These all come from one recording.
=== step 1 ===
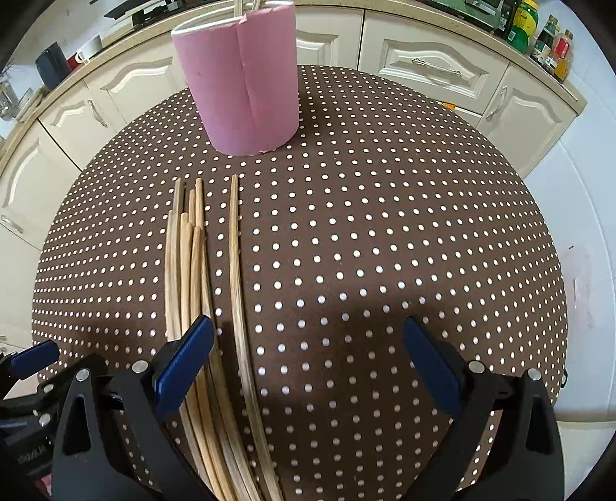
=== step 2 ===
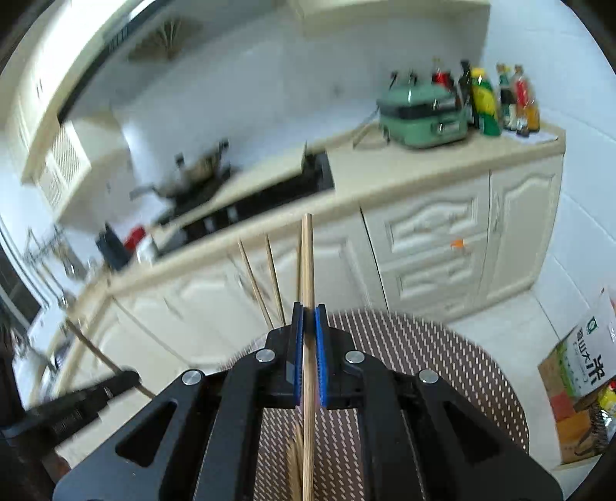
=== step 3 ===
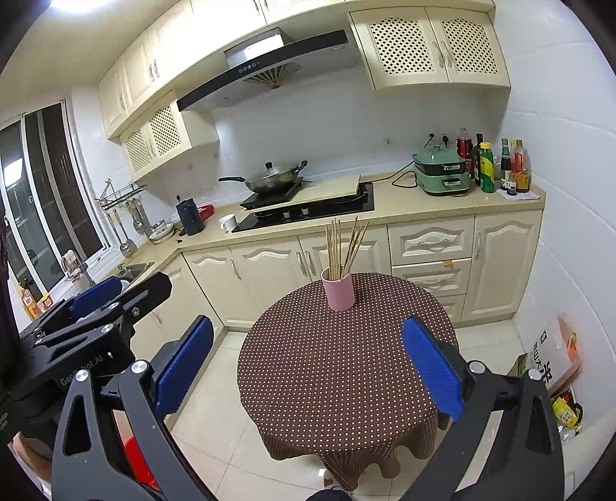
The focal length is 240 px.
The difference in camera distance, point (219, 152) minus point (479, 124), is 55.9 cm.
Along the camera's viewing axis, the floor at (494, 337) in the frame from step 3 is 100.4 cm out.
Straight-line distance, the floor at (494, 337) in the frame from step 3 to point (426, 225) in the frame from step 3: 86.1 cm.
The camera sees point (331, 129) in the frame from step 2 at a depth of 97.6 cm.
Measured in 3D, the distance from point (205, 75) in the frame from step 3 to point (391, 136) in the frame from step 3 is 120.4 cm.
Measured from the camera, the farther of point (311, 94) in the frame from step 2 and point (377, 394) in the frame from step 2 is point (311, 94) in the frame from step 2.
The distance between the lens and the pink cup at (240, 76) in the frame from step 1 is 10.7 cm.
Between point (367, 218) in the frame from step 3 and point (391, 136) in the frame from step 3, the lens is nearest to point (367, 218) in the frame from step 3.
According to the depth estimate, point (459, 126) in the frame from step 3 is 106.6 cm from the camera.
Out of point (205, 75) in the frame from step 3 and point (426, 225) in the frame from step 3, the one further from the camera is point (205, 75) in the frame from step 3.
